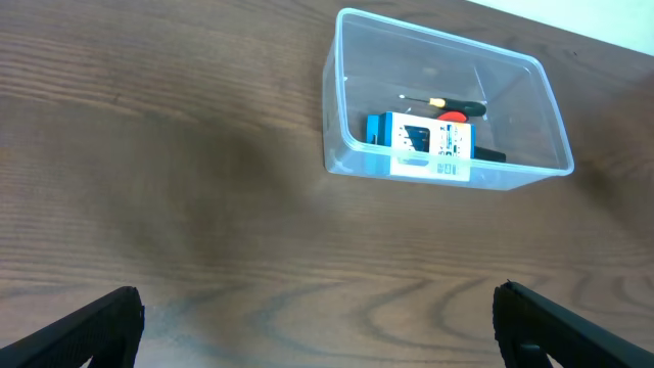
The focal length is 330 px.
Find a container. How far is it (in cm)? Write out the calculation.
Position in the image: (393, 57)
Endpoints: (440, 183), (458, 36)
Span in the image = sqrt((458 - 440)^2 + (183 - 36)^2) = 148 px
Real span: about 19.6 cm
Distance from the camera = focal length * real span / span in the image = 330 * 19.6 / 148 = 43.7 cm
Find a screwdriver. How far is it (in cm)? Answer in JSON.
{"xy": [471, 107], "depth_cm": 50.5}
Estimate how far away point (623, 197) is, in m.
0.585
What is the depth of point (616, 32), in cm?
76.5
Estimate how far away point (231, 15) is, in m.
0.454
